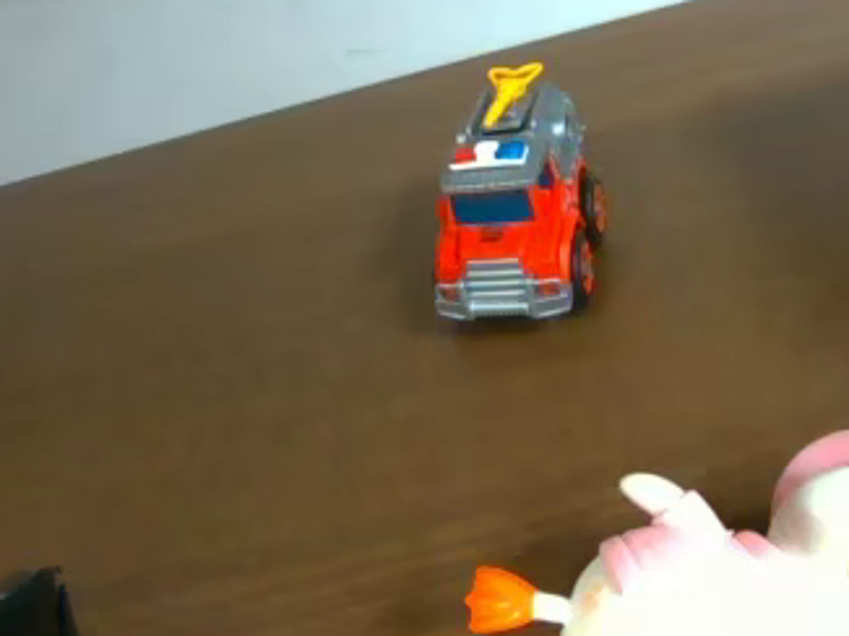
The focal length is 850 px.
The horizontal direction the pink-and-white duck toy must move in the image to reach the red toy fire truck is left.
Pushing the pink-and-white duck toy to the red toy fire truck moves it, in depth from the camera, farther
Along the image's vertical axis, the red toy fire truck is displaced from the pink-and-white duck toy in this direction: up.
